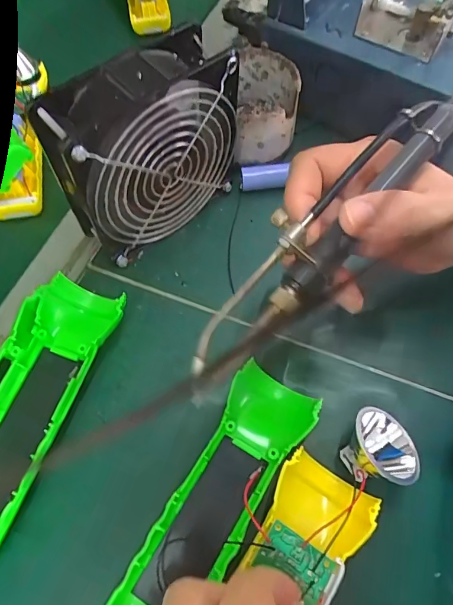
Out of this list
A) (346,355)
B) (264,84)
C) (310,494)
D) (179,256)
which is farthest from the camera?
(264,84)

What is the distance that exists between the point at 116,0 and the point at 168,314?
0.467m

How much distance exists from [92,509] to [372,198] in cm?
22.7

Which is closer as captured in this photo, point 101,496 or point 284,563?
point 284,563

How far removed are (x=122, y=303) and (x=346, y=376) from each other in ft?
0.501

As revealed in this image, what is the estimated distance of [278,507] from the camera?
0.218 meters

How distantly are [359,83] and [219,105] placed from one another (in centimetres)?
13.5

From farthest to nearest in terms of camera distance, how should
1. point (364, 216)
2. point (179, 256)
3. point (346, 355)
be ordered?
point (179, 256) > point (346, 355) > point (364, 216)

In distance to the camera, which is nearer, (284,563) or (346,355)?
(284,563)

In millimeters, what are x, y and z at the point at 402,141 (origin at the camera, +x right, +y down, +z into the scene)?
(89, -82, 210)

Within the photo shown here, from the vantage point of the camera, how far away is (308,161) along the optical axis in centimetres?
20.3

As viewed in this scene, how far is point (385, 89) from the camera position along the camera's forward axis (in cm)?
31.7

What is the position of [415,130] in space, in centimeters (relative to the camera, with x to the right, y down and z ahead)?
(9.2, -8.4, 20.2)

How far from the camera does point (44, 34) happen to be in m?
0.579

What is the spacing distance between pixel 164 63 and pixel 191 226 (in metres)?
0.115

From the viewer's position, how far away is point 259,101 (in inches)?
14.83

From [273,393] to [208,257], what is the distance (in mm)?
115

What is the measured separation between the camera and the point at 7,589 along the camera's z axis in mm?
221

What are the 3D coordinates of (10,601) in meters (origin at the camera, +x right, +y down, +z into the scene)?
(-0.114, 0.157, 0.219)

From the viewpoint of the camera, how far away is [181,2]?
715 millimetres

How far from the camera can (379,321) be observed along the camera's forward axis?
28.9 cm

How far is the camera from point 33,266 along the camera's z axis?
0.991ft

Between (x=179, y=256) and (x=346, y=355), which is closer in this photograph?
(x=346, y=355)
